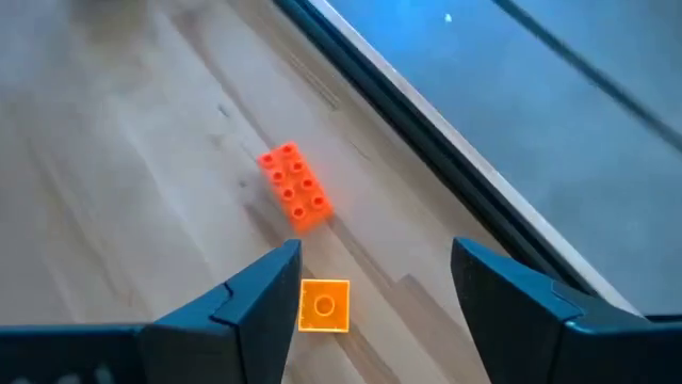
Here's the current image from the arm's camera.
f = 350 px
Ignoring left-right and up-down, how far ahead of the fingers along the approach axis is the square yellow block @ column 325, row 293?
Approx. 4 inches.

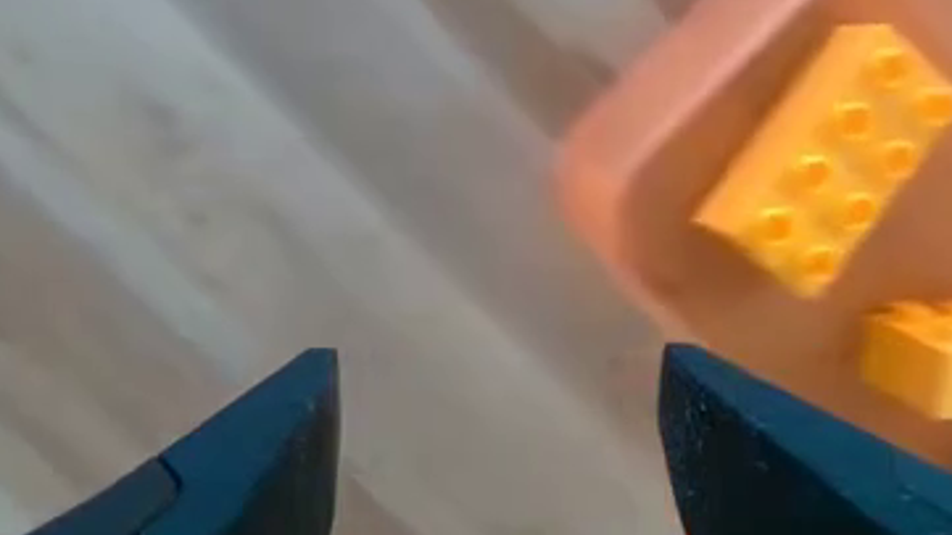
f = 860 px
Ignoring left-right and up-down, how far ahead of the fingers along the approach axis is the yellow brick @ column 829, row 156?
Approx. 4 inches.

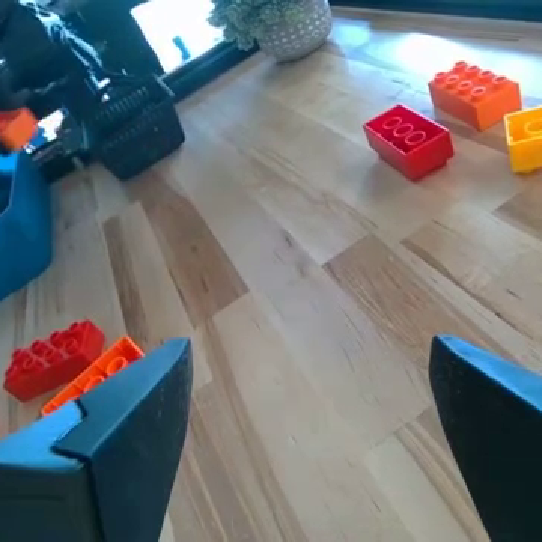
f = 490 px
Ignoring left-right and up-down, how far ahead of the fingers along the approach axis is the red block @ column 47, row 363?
Approx. 7 inches.

